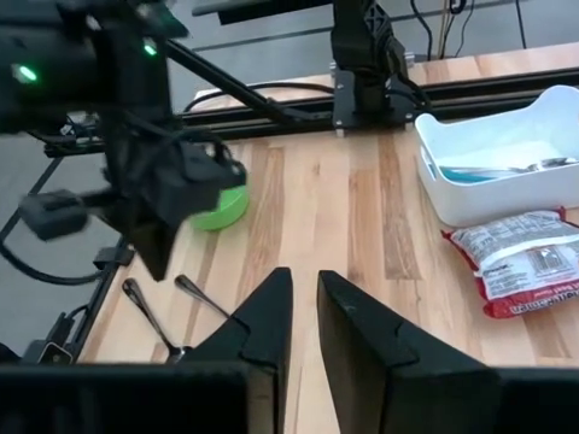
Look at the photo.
What's the distance to the spot at pixel (110,111) from the camera position in millimeters? Digits only.

264

Please report the distance between the lens and the spot at pixel (561,345). Give it in millimeters. Digits only.

378

How far is the spot at pixel (484,358) from where the picture was taken in millimeters? Digits only.

382

